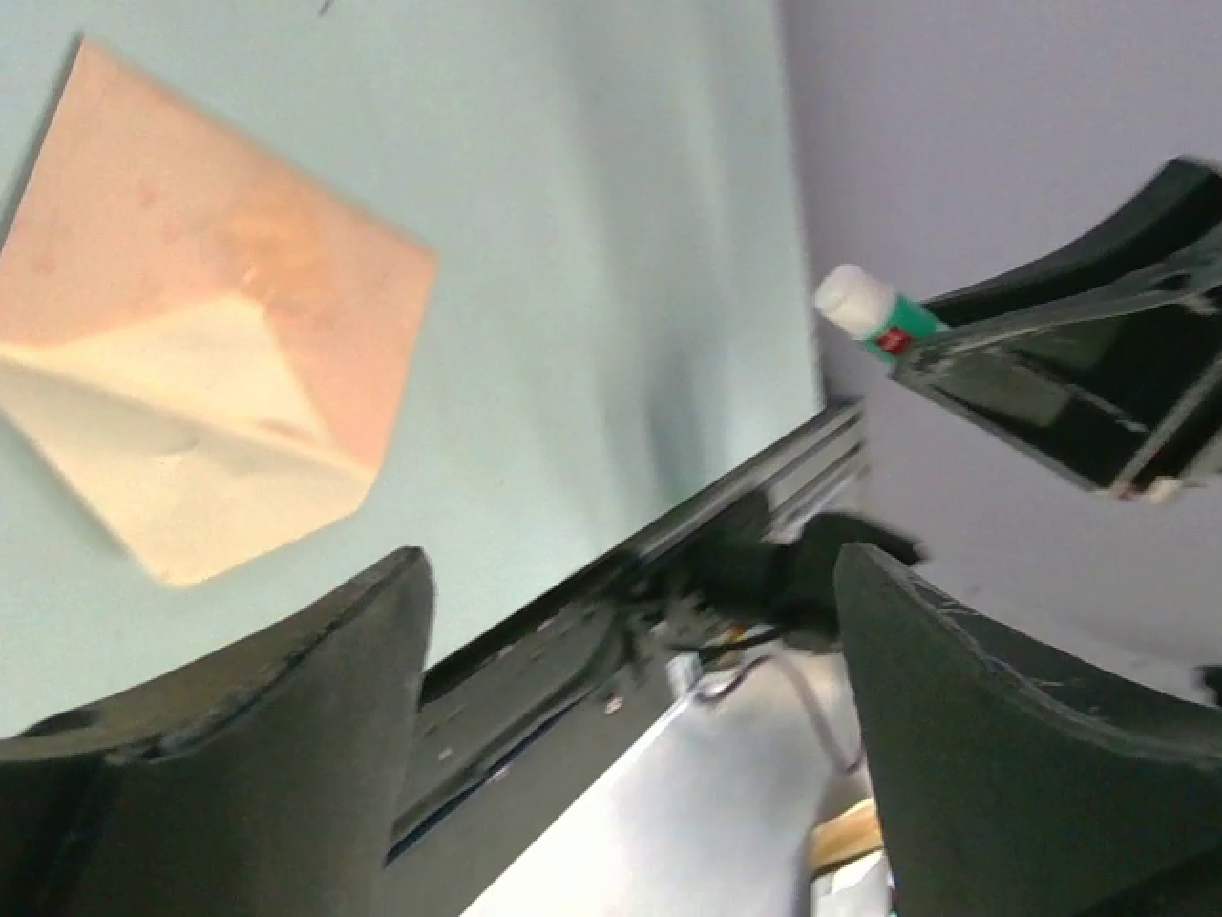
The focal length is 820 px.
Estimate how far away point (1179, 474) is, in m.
0.25
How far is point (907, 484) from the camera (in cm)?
84.2
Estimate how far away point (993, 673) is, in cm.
8.7
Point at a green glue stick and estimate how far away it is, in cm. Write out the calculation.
Position in the image: (860, 304)
Endpoints: (825, 277), (913, 341)
Size in pixels = √((913 - 825)² + (341 - 277)²) = 109 px
Physical size ≈ 3.3 cm
Depth = focal length × physical size / size in pixels = 820 × 3.3 / 109 = 24.8 cm
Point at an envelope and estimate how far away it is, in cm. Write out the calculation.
Position in the image: (189, 342)
Endpoints: (6, 238), (380, 467)
Size in pixels = √((380 - 6)² + (467 - 238)²) = 439 px
Physical size ≈ 16.3 cm
Depth = focal length × physical size / size in pixels = 820 × 16.3 / 439 = 30.4 cm
